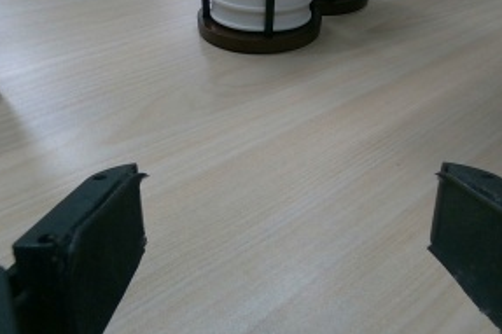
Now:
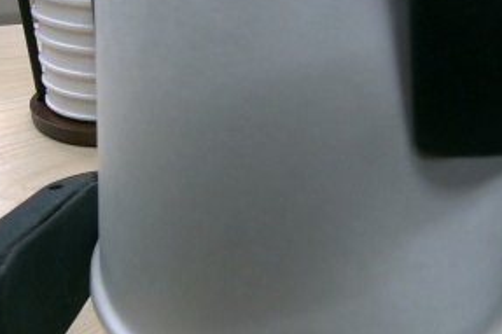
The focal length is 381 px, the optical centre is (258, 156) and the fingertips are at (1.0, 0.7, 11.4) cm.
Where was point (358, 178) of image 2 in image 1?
out of view
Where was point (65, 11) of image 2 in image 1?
out of view
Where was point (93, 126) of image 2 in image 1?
[261, 35]
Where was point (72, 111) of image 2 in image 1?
[239, 22]
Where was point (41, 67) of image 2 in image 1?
out of view
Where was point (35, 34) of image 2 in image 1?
out of view
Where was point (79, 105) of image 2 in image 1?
[246, 17]
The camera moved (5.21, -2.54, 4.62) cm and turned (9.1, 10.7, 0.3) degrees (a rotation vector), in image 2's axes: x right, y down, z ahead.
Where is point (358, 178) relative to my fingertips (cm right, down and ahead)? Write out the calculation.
In image 1: out of view, so can't triangulate
Depth by eye ≈ 4.7 cm
Right of the camera = (x − centre x) × depth / focal length = (358 − 258) × 4.7 / 381 = 1.2 cm
Down from the camera = (y − centre y) × depth / focal length = (178 − 156) × 4.7 / 381 = 0.3 cm
From the fingertips = (right, down, depth) − fingertips = (1.2, 0.3, 4.7) − (1.0, 0.7, 11.4) = (0.2, -0.4, -6.7) cm
Between the fingers? no
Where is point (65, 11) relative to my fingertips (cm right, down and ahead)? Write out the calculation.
In image 1: out of view, so can't triangulate
Depth by eye ≈ 21.9 cm
Right of the camera = (x − centre x) × depth / focal length = (65 − 258) × 21.9 / 381 = -11.1 cm
Down from the camera = (y − centre y) × depth / focal length = (11 − 156) × 21.9 / 381 = -8.3 cm
From the fingertips = (right, down, depth) − fingertips = (-11.1, -8.3, 21.9) − (1.0, 0.7, 11.4) = (-12.1, -9.0, 10.5) cm
Between the fingers? no
